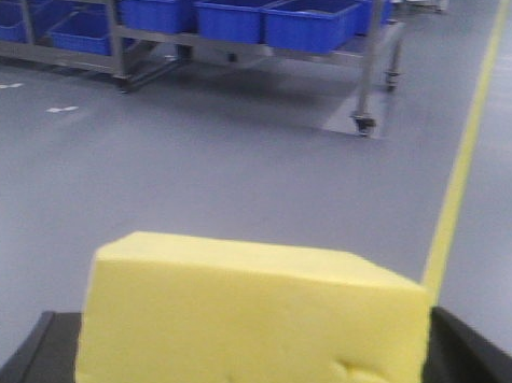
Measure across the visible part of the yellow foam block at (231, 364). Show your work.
Physical size ≈ 5.7 cm
Edges: (77, 350), (421, 382)
Size in the image = sqrt((421 - 77)^2 + (382 - 350)^2) = 345 px
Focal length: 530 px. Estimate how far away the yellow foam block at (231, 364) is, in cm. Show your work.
Distance = focal length * physical size / size in the image = 530 * 5.7 / 345 = 8.8 cm
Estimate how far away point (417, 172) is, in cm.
229.9
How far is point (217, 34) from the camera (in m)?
2.64
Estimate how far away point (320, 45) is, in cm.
242.8
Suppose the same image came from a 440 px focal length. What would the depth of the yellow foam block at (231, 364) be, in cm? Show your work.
Distance = focal length * physical size / size in the image = 440 * 5.7 / 345 = 7.3 cm
